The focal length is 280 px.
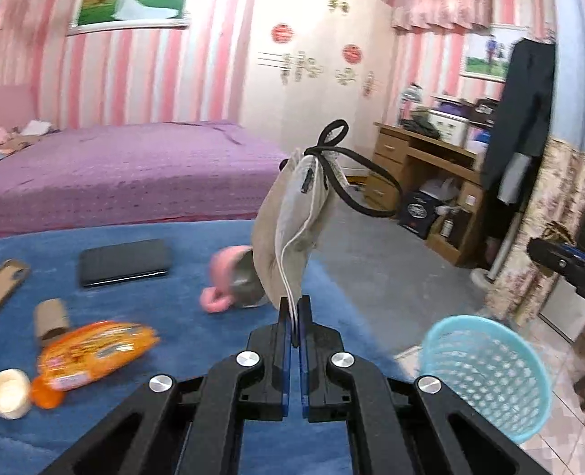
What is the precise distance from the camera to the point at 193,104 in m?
2.506

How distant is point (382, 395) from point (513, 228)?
1.724 m

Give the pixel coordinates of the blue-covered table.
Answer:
(110,410)

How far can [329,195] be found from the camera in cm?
12.4

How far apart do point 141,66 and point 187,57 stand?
48.4cm

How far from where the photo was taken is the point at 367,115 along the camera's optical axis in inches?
104.80

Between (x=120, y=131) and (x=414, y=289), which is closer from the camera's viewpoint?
(x=414, y=289)

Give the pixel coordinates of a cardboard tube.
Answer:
(51, 320)

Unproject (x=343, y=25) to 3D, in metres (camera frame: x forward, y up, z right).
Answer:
(2.097, 2.060, 0.489)

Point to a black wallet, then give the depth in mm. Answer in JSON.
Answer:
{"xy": [125, 261], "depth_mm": 369}

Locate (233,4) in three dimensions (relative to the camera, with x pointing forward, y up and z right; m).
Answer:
(2.082, 2.408, -0.613)

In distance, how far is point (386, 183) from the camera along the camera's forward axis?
220.2 cm

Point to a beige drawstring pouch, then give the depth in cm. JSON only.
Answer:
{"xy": [290, 221], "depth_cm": 11.6}

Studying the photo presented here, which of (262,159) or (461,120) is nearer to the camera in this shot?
(262,159)

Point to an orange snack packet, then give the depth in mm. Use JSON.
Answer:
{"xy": [96, 352], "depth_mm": 219}

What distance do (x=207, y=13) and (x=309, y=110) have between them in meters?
1.530

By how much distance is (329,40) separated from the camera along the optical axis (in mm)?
2139

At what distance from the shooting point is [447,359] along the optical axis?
0.411 meters

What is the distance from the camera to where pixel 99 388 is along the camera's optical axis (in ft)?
0.662

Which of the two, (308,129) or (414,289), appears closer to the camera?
(414,289)

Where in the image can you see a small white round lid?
(9, 392)

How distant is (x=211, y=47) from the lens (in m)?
2.265

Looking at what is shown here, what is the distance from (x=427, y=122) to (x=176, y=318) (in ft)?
7.485
